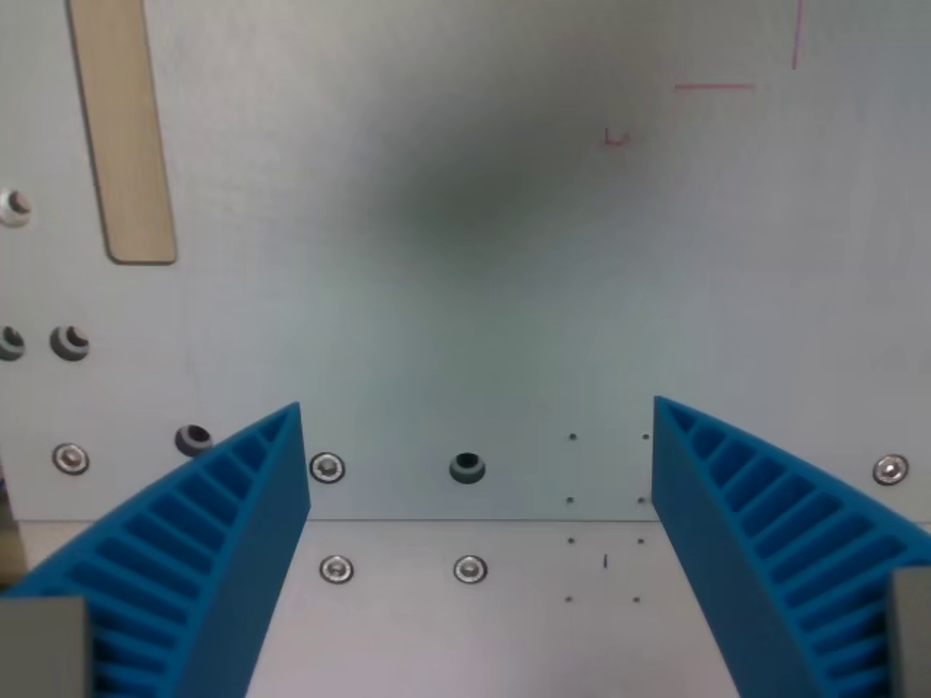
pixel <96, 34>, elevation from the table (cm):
0.0
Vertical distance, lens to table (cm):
39.0
